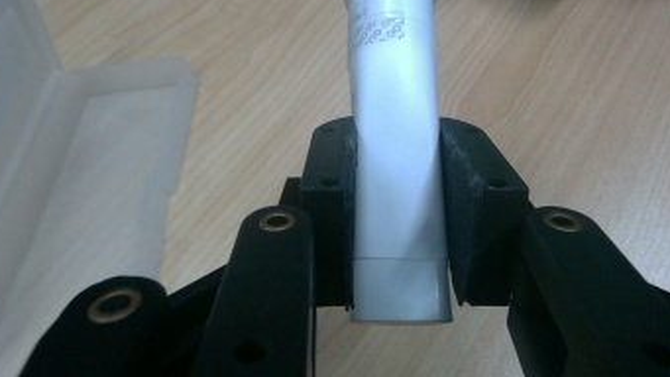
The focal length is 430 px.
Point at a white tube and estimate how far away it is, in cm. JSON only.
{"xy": [399, 254], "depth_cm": 8.9}
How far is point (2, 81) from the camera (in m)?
0.18
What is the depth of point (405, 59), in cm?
10.7
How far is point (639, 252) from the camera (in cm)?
16.6
